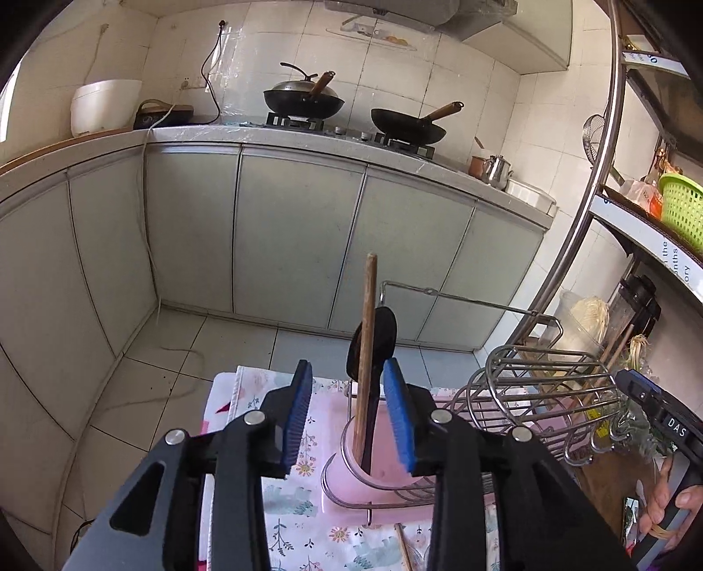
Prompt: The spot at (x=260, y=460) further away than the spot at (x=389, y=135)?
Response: no

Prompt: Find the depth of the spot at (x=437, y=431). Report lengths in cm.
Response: 7.3 centimeters

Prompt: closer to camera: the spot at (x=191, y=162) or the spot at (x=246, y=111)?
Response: the spot at (x=191, y=162)

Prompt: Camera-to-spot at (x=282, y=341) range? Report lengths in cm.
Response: 109.6 centimeters

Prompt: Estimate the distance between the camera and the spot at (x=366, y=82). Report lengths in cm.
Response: 101.9 centimeters

